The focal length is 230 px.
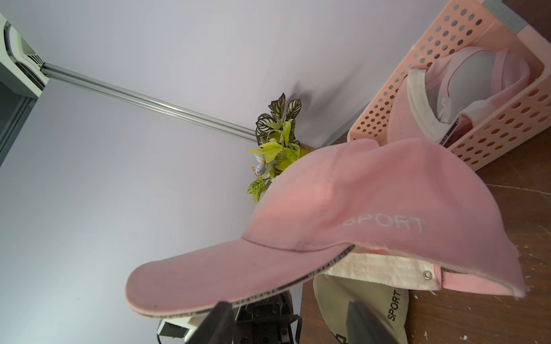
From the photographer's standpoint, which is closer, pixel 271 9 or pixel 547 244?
pixel 547 244

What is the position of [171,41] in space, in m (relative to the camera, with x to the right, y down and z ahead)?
(-0.246, -0.287, 0.555)

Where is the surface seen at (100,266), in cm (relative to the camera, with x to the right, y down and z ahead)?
(-49.0, 25.0, 63.2)

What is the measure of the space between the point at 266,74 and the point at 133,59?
35.9 centimetres

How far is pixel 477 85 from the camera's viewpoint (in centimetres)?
28.7

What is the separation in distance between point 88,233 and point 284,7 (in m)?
0.74

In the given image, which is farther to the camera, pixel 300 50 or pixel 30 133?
pixel 30 133

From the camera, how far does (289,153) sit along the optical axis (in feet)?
1.89

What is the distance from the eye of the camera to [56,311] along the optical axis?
58.5 cm

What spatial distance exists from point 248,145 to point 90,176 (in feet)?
1.60

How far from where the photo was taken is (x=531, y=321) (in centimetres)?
22.1

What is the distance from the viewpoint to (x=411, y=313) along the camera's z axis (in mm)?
348

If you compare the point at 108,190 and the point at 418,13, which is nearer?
the point at 418,13

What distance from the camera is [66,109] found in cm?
70.5

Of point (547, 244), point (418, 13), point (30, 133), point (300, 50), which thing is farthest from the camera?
point (30, 133)

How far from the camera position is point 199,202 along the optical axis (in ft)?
2.46

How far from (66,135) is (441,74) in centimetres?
95.1

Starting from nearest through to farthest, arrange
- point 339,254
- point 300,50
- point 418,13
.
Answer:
point 339,254, point 418,13, point 300,50

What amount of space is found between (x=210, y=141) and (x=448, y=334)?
2.478 ft

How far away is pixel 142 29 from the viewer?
541mm

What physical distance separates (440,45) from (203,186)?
68.6 cm

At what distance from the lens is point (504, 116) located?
0.786 feet

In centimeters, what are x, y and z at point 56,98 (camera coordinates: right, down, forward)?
(-65.9, -20.3, 70.4)
